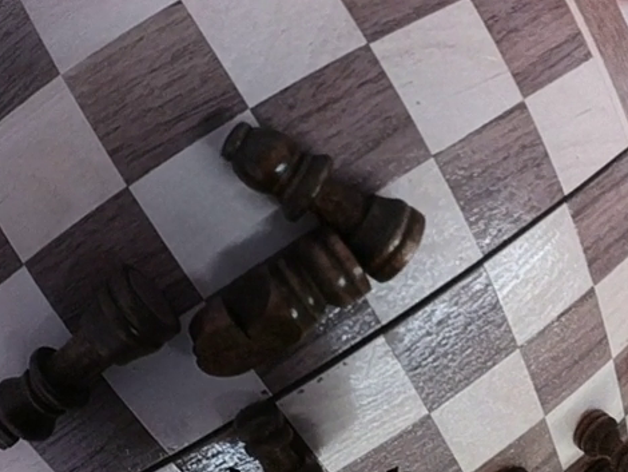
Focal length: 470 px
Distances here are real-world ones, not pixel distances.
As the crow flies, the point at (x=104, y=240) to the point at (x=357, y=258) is 54 millimeters.
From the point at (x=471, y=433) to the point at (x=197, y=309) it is 83 millimeters.
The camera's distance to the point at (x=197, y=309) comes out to 101 millimeters.
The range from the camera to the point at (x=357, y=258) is 94 millimeters.
